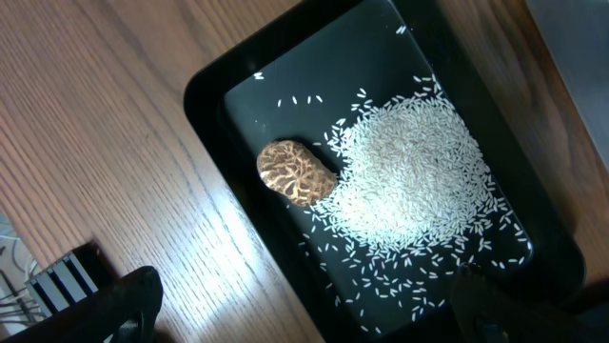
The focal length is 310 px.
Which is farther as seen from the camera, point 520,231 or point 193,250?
point 193,250

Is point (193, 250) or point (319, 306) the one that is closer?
point (319, 306)

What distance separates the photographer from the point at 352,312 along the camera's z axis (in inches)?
10.55

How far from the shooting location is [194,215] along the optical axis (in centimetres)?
27.7

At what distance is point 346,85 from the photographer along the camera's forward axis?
24.8cm

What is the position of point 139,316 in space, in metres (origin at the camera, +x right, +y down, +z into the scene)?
(-0.045, 0.039, 0.083)

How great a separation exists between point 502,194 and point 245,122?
0.714ft

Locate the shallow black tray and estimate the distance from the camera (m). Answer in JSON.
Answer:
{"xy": [205, 95], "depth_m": 0.243}

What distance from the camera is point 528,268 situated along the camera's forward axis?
24.9 cm

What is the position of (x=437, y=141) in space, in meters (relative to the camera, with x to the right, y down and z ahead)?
(0.104, -0.024, 0.245)

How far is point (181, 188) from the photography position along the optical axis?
10.84 inches

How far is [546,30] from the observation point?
23.3 cm

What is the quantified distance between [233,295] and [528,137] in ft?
0.93

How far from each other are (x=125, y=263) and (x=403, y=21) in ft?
1.06

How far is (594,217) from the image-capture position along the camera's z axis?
9.64 inches

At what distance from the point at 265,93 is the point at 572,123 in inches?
9.58

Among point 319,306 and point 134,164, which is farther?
point 134,164

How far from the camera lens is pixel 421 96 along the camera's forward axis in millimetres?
243
